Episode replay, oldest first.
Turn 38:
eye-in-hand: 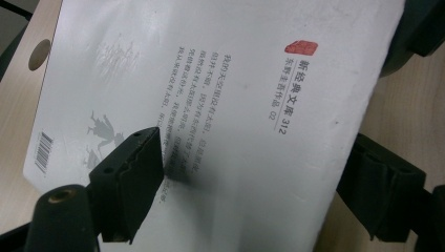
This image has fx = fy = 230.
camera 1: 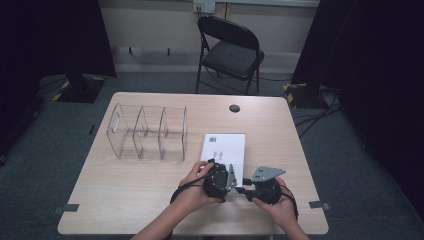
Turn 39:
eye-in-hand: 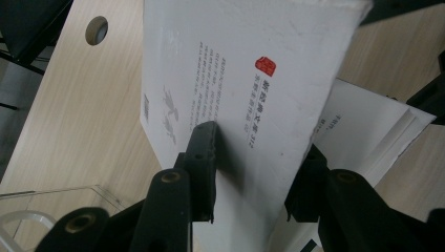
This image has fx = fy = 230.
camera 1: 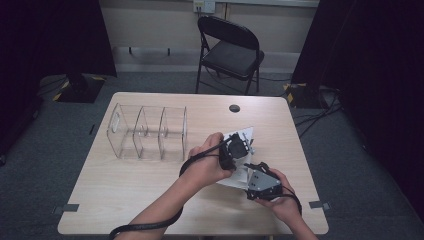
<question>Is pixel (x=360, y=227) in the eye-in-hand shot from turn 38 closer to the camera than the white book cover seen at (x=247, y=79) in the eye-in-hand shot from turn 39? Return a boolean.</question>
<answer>false</answer>
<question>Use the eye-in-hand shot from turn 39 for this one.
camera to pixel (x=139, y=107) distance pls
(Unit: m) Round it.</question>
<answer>0.31</answer>
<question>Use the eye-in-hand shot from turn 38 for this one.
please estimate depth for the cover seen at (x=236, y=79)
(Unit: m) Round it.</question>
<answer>0.08</answer>
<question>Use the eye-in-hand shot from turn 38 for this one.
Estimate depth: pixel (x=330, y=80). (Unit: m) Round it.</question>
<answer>0.06</answer>
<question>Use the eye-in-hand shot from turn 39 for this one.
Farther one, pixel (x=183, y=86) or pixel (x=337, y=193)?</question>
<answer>pixel (x=183, y=86)</answer>
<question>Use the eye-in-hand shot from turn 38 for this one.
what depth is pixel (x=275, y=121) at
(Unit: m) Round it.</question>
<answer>0.07</answer>
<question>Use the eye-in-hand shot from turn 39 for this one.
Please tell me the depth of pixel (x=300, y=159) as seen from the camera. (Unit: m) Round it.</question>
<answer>0.07</answer>
